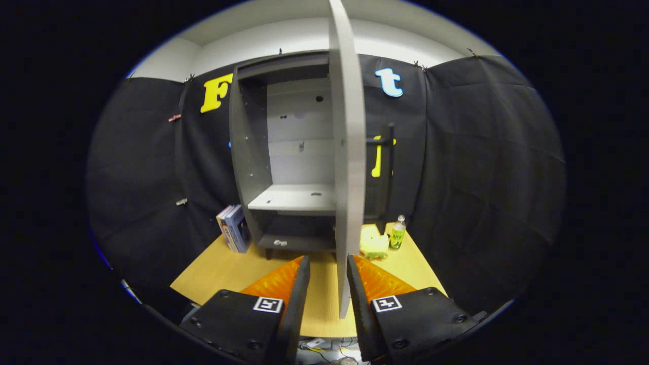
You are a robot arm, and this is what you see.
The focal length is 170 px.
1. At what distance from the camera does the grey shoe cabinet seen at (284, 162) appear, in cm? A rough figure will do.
The depth is 75 centimeters.
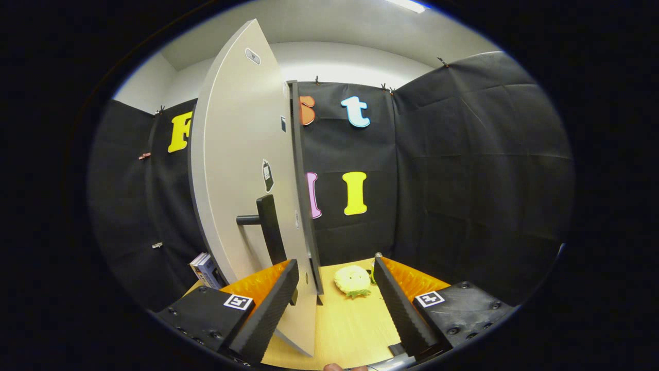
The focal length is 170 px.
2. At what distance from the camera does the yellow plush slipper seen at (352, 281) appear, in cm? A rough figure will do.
The depth is 59 centimeters.
